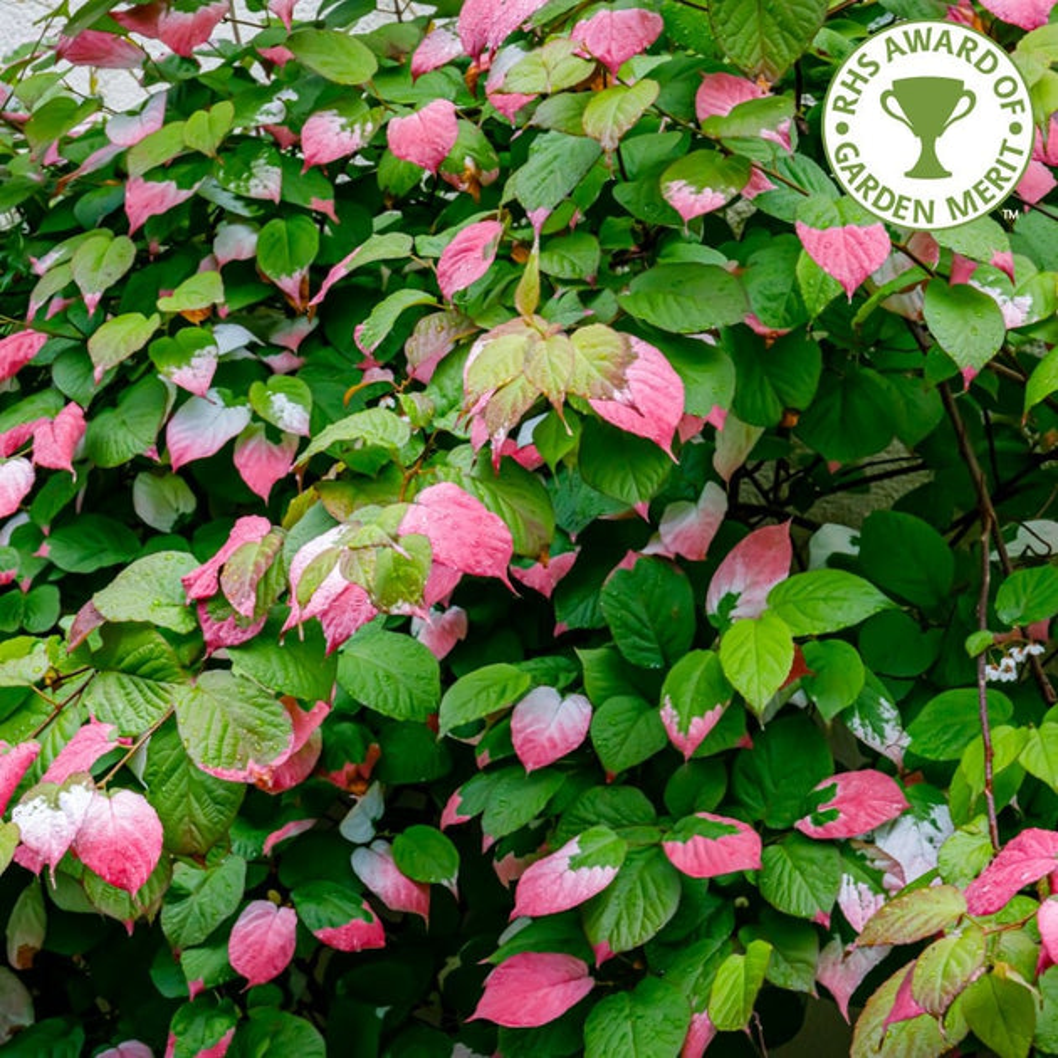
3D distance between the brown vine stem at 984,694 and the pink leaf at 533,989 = 0.4 m.
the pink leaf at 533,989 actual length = 0.1 m.
